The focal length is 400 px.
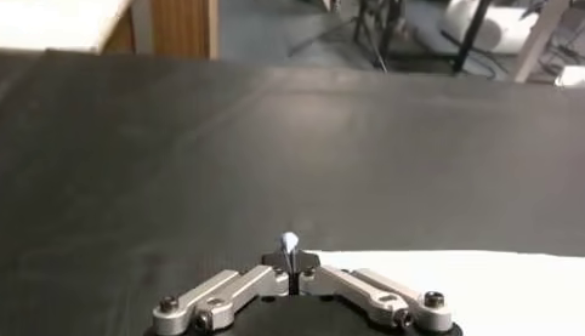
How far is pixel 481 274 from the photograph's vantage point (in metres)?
0.253

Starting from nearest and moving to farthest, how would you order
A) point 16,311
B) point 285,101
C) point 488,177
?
point 16,311 → point 488,177 → point 285,101

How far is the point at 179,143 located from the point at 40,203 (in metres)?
0.103

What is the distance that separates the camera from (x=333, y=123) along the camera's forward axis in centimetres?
35.7

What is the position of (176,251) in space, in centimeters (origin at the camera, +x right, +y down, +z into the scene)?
(-6.8, 4.9, 23.1)

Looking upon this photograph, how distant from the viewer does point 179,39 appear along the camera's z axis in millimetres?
903

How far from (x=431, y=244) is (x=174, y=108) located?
0.230 m

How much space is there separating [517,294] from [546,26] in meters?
1.617

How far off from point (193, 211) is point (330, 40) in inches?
92.19

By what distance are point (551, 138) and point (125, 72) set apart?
41.1 centimetres

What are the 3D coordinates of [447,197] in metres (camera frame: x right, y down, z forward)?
(0.116, 0.022, 0.305)

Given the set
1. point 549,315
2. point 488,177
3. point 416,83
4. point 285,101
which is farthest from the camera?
point 416,83

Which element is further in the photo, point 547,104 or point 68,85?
point 547,104

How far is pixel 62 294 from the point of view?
200mm

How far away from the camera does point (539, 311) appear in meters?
0.238

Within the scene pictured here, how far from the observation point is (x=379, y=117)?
37.5cm

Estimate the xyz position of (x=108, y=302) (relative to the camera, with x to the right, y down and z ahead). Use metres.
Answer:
(-0.095, 0.069, 0.201)

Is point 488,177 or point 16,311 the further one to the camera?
point 488,177

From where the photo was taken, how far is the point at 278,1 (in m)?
2.898

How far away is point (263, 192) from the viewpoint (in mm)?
280

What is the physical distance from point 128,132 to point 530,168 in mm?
336

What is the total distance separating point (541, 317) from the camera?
234mm

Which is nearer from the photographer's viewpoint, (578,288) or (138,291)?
(138,291)
